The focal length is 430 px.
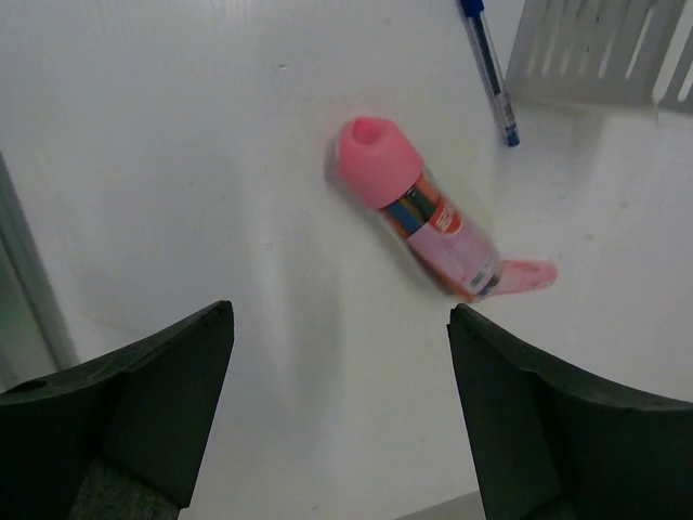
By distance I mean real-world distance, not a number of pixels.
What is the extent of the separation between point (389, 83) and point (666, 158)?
24.2 cm

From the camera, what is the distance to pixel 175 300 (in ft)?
0.828

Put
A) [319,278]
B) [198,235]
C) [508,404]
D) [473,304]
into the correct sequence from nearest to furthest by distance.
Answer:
[508,404] < [198,235] < [319,278] < [473,304]

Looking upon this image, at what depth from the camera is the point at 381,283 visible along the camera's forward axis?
292mm

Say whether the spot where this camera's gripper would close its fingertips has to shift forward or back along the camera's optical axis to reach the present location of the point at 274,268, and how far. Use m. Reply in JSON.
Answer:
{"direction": "forward", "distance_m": 0.114}

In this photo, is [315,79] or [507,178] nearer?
[315,79]

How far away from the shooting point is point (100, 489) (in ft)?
0.245

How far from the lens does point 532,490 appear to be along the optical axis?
7.9 cm

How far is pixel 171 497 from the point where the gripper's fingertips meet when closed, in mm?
73

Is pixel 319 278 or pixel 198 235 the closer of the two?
pixel 198 235

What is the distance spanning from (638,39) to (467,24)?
94mm

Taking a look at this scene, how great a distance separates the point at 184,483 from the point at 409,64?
0.226 m

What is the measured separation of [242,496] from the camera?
1.084 feet

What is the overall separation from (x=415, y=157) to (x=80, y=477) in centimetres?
19.7

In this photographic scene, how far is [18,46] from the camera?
18.5cm

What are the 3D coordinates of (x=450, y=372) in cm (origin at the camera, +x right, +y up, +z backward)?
(7.8, -9.4, -34.7)

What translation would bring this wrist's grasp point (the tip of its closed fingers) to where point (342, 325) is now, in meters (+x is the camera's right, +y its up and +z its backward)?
(-0.003, -0.028, -0.147)

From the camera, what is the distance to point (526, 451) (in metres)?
0.082

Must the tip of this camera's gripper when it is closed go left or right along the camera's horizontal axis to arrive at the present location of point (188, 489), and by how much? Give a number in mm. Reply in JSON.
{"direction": "left", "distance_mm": 39}

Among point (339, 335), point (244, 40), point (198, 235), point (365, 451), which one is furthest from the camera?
point (365, 451)

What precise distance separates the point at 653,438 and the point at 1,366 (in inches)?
12.04

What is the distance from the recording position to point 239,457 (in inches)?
12.37

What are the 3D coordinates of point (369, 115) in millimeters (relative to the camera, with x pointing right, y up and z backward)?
(8, 81, -244)

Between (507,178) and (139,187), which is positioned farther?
(507,178)

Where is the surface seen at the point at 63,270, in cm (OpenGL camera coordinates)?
(-15.8, -0.7, -22.7)

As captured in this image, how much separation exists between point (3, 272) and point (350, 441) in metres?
0.259

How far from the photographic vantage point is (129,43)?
0.197m
